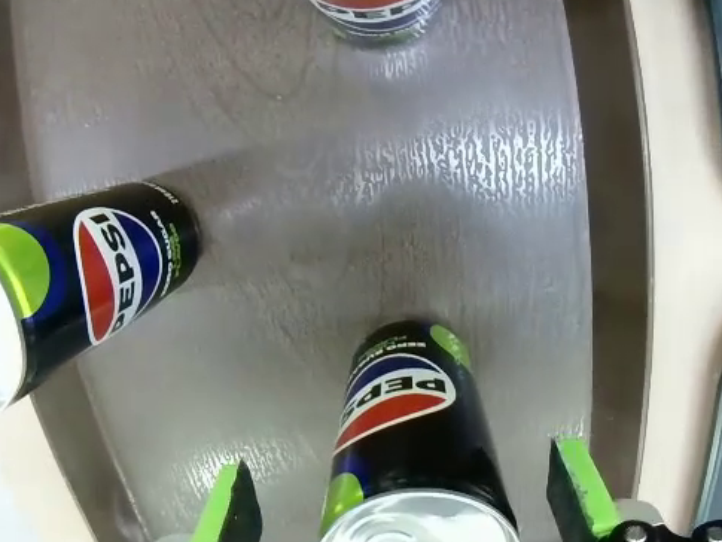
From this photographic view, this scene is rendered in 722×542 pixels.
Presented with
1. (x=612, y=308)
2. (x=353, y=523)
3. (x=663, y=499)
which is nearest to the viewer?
(x=353, y=523)

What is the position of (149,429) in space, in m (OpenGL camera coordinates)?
(-0.110, -0.081, -0.257)

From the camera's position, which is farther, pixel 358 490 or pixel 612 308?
pixel 612 308

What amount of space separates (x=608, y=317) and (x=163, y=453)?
22.9 cm

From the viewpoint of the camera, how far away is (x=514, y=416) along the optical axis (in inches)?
9.24

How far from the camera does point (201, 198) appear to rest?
222 mm

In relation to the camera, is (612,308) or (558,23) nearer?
(558,23)

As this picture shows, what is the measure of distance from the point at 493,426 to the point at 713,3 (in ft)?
0.716

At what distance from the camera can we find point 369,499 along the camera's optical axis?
0.115 m

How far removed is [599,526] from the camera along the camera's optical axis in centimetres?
9.3

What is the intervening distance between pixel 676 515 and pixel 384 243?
0.740 ft

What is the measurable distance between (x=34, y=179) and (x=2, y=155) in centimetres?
2.1

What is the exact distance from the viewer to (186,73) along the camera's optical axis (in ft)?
0.686

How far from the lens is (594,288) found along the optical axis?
0.709ft

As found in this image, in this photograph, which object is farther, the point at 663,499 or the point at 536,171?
the point at 663,499

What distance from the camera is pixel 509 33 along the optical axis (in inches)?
7.61

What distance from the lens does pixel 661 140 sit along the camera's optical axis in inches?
7.83

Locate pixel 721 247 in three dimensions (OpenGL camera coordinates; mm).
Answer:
(163, 13, -207)

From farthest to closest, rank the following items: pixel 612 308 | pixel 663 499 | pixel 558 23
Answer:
1. pixel 663 499
2. pixel 612 308
3. pixel 558 23

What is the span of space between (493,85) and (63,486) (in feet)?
1.061

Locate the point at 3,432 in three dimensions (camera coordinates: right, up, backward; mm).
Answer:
(-226, -98, -276)

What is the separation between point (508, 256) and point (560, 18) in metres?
0.101

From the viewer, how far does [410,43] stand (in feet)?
0.650
